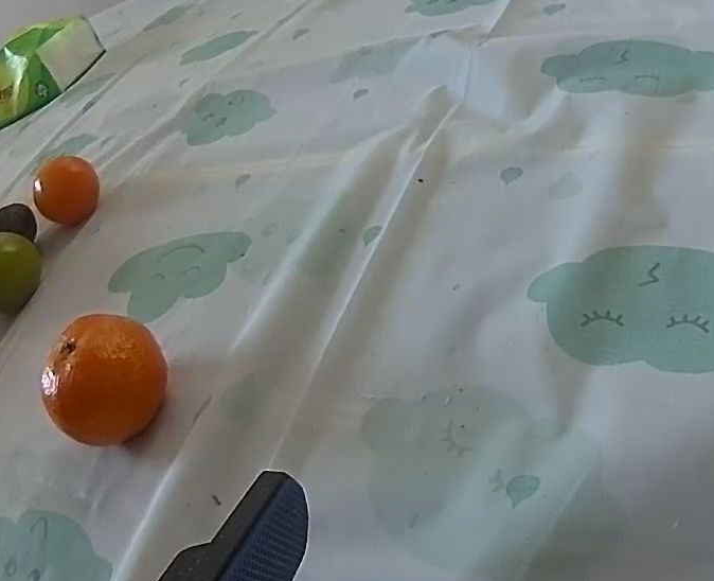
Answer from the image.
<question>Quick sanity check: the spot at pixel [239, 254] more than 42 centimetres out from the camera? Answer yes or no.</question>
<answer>no</answer>
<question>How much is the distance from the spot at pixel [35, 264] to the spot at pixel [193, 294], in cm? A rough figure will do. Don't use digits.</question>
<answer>eleven centimetres</answer>
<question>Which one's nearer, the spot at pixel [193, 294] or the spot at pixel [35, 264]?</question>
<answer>the spot at pixel [193, 294]</answer>
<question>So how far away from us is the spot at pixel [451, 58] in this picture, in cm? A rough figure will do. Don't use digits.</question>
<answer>twenty-eight centimetres</answer>
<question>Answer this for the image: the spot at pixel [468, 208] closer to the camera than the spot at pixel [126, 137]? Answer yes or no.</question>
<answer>yes</answer>
